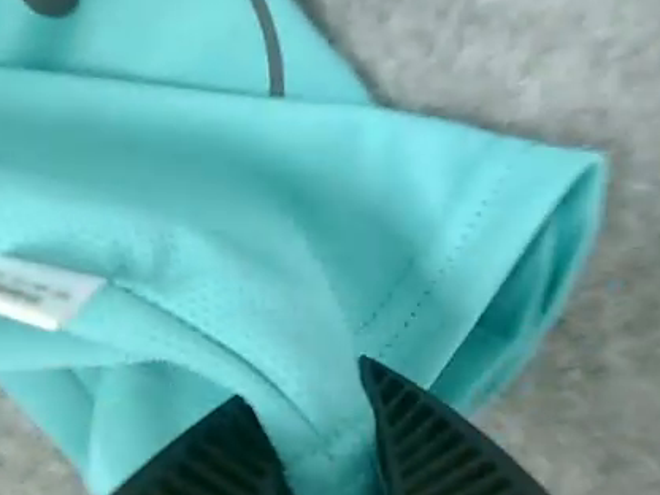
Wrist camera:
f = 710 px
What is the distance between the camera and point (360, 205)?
Around 15 cm.
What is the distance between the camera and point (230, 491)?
Around 10 cm.
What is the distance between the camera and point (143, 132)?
Around 14 cm.
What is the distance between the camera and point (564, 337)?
Around 17 cm.
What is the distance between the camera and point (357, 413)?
Around 11 cm.
